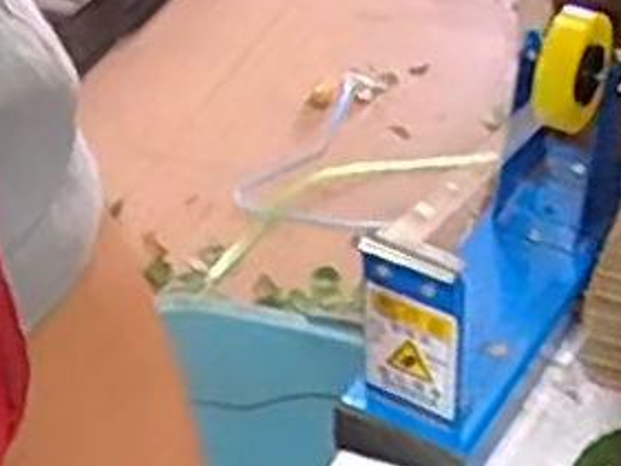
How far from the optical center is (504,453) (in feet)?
1.82

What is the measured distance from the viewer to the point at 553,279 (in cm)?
60.1

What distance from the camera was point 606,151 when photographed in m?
0.61

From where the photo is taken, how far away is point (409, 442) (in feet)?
1.73

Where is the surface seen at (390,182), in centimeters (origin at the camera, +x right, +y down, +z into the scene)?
(14.0, -8.9, 225.6)

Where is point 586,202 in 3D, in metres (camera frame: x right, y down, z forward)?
(0.136, -0.015, 0.627)

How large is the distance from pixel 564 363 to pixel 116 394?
1.031 ft

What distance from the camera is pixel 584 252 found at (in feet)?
1.97

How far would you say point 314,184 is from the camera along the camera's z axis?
2265 millimetres

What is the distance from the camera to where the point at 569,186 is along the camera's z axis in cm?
63.0

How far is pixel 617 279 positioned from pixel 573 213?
9.3cm

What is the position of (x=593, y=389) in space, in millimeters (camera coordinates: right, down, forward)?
(128, 71, 577)

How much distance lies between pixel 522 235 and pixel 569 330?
5.0 centimetres

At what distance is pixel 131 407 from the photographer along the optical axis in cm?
32.2

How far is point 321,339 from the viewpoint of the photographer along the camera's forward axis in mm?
1294
